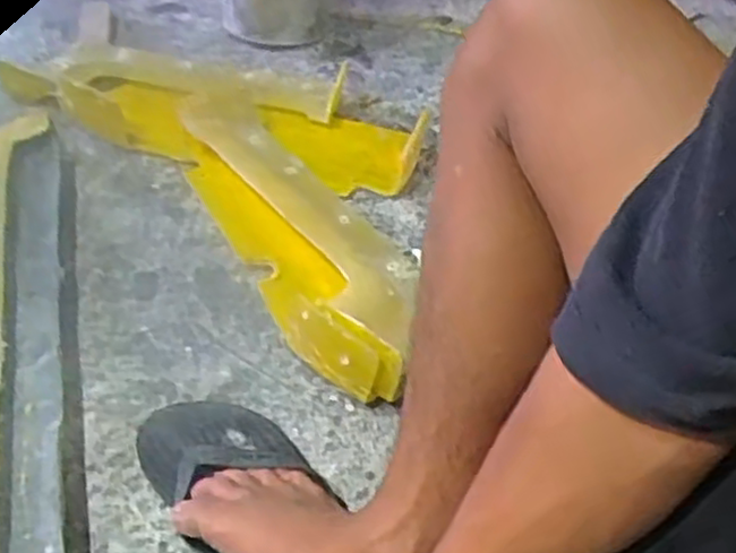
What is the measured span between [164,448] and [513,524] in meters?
0.391

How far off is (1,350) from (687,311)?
62.0 cm

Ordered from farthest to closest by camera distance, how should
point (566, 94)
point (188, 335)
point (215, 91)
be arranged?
point (215, 91) > point (188, 335) > point (566, 94)

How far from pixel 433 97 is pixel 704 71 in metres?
0.673

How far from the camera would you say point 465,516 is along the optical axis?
0.452m

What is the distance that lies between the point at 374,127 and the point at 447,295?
60.3 cm

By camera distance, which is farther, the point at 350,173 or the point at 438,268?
the point at 350,173

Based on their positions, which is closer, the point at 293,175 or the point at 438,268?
the point at 438,268

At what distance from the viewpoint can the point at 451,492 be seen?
53.3 cm

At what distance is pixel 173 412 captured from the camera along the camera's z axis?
0.732 m

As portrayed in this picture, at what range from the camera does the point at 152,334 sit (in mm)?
837

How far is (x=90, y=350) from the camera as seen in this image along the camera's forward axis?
2.658 ft

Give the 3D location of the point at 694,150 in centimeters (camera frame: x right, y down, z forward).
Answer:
(12.4, -4.8, 31.5)

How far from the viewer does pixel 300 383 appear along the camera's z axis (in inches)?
31.28

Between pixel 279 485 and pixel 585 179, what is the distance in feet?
1.118

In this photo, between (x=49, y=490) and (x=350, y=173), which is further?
(x=350, y=173)

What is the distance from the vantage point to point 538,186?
527 millimetres

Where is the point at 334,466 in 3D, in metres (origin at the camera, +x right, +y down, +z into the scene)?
(-0.030, 0.169, 0.736)

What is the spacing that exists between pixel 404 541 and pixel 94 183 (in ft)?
2.087

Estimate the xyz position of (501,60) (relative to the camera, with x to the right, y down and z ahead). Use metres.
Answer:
(0.078, -0.126, 0.485)

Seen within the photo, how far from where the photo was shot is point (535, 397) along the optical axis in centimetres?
40.7

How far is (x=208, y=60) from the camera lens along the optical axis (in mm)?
1204

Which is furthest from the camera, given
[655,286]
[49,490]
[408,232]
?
[408,232]
